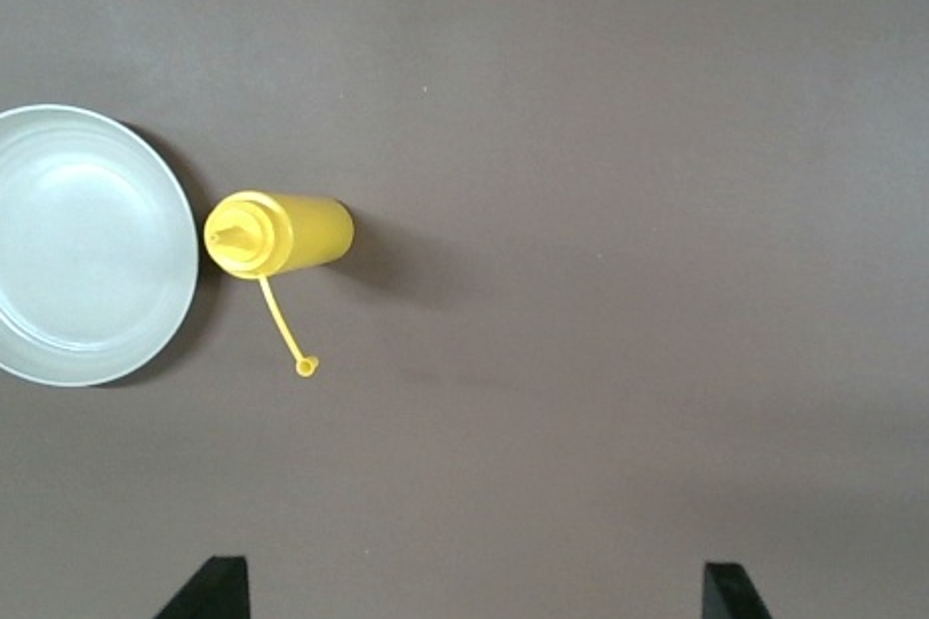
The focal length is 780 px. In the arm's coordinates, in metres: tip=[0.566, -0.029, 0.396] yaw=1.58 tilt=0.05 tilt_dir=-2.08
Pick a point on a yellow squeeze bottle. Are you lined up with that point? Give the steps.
Yellow squeeze bottle: at (259, 235)
Spot straight below the gripper: (537, 329)
Gap right in the picture ≈ -0.149 m
Gap up in the picture ≈ 0.071 m
Picture right, in the arm's axes = (cos(yaw), sin(yaw)) = (cos(1.58), sin(1.58)) = (-0.009, 1.000)
Picture up, in the arm's axes = (-sin(yaw), cos(yaw)) = (-1.000, -0.009)
Move = gap right × picture right + gap up × picture up = -0.149 × (-0.009, 1.000) + 0.071 × (-1.000, -0.009) = (-0.070, -0.150) m
New position = tip + move = (0.566, -0.029) + (-0.070, -0.150) = (0.496, -0.179) m
Distance to move = √((-0.070)² + (-0.150)²) = 0.166 m
Lined up (within 0.02 m)? 0.166 ≥ 0.02, so no
